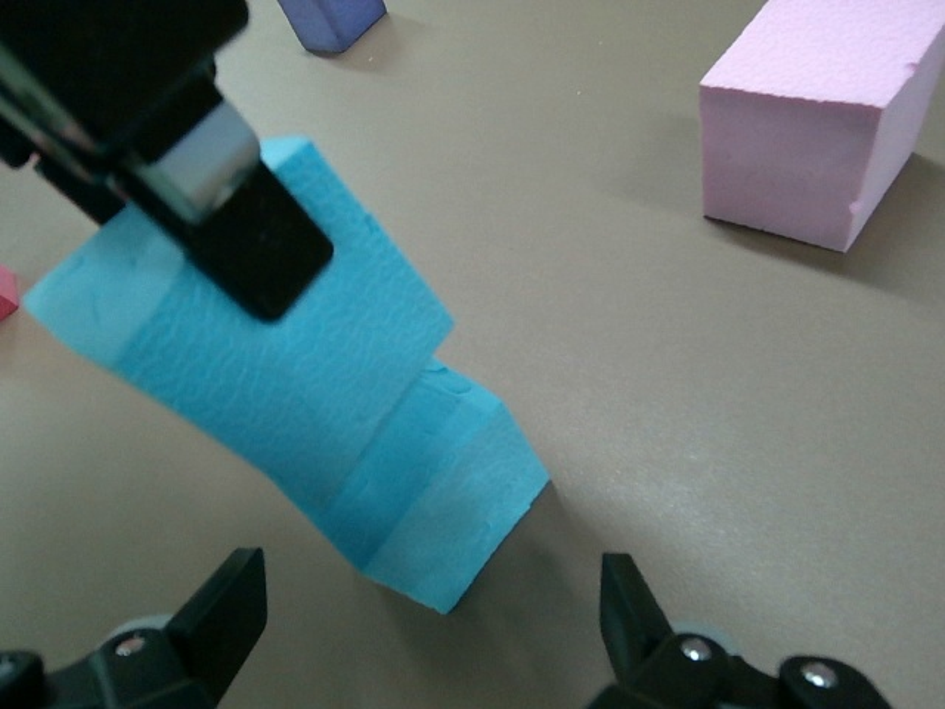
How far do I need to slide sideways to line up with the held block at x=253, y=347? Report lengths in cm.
3.4 cm left to line up with the held block at x=253, y=347.

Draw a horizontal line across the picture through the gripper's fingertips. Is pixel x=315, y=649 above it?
No.

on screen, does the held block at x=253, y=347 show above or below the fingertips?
In the photo, the held block at x=253, y=347 is above the fingertips.

